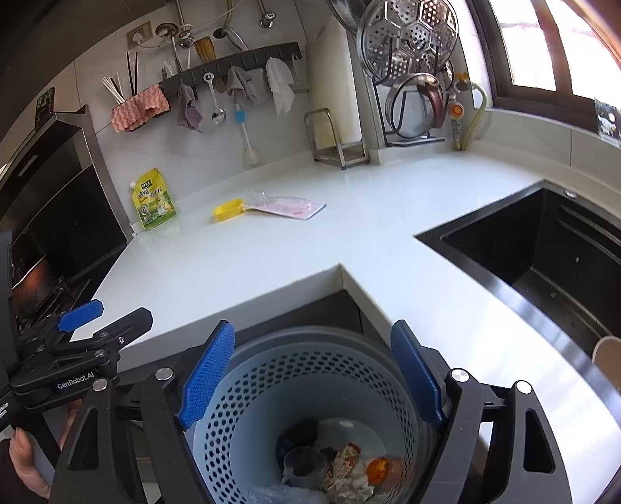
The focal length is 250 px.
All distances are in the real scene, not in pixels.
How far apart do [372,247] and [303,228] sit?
12.1 centimetres

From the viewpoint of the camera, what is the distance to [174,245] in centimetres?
45.6

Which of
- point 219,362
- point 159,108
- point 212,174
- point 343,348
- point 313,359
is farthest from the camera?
point 212,174

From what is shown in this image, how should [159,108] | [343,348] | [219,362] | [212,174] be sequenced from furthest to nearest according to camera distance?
[212,174], [159,108], [343,348], [219,362]

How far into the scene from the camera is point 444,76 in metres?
0.475

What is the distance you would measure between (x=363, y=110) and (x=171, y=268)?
1.845 feet

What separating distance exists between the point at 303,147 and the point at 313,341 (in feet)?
2.179

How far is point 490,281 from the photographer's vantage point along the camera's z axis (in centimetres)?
18.0

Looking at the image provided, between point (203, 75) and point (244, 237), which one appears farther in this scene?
point (203, 75)

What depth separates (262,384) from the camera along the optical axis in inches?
11.93

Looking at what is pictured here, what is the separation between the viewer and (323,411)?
1.200 feet

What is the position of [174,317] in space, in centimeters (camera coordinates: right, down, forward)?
(-16.2, 7.5, 25.0)

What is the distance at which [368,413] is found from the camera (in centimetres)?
31.0

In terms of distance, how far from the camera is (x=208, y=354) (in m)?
0.085

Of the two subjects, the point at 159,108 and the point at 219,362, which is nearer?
the point at 219,362

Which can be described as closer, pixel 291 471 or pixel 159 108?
pixel 291 471

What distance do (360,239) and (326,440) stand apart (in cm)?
36.9

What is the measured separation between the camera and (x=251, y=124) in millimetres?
676

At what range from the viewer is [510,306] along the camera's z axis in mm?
150

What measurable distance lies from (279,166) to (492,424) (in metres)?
0.799

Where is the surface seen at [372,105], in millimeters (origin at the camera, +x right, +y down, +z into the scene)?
(151, -363, 511)

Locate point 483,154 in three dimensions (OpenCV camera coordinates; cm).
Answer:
(49.3, -29.0, 53.0)

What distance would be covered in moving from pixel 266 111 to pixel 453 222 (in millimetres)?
648
